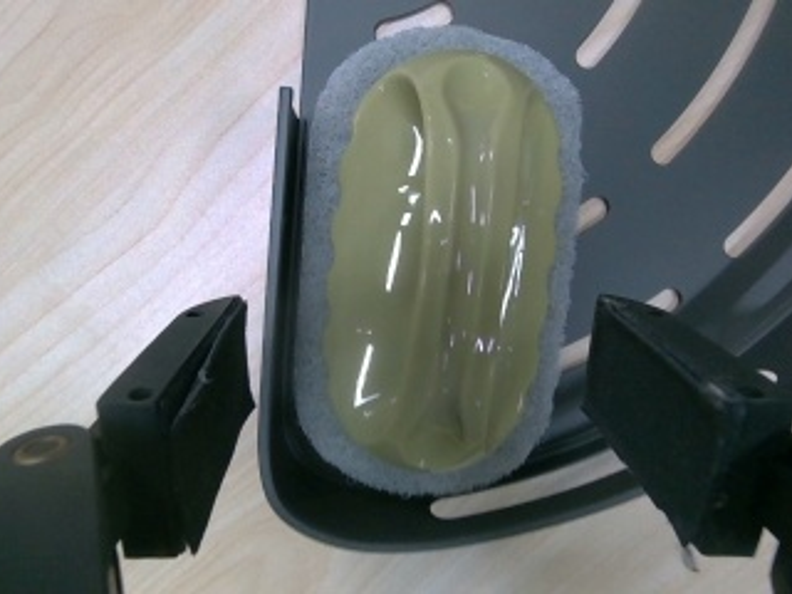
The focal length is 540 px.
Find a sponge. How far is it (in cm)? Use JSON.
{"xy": [426, 384], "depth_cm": 14.4}
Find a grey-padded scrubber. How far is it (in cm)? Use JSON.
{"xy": [419, 43], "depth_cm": 15.8}
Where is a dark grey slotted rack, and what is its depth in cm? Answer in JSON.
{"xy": [758, 293], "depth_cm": 18.0}
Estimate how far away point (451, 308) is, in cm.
14.1
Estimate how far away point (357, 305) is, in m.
0.15
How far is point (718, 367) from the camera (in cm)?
7.4
